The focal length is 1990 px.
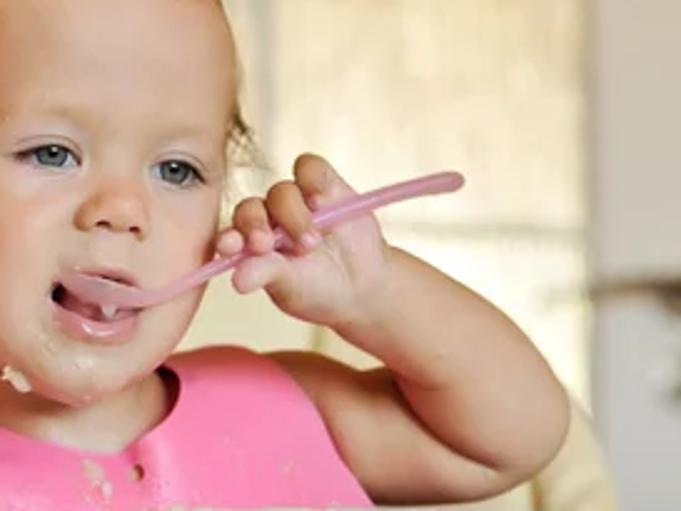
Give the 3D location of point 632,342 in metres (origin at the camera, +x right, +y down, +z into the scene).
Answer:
(0.31, 0.09, 2.17)

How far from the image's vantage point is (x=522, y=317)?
84.2 inches

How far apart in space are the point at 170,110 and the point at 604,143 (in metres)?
1.38

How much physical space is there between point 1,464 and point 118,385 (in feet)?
0.24

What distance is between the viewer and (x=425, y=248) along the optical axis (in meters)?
2.10

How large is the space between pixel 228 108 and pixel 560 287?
1.30 m

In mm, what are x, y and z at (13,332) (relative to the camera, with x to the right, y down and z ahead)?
(-139, 33, 841)

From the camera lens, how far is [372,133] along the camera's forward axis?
211 cm

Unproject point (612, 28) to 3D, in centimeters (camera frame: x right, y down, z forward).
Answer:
(29, -25, 220)

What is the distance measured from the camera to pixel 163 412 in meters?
0.95

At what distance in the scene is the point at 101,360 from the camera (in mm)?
843

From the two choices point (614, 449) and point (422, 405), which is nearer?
point (422, 405)

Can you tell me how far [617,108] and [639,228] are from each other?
13cm

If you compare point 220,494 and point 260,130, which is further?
point 260,130

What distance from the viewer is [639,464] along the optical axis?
2.17 m

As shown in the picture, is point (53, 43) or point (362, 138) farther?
point (362, 138)

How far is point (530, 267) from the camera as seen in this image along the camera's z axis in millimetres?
2152

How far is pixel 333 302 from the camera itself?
2.88ft

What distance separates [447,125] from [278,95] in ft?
0.62

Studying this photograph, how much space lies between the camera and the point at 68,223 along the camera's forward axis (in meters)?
0.83

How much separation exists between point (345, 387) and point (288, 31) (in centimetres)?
114
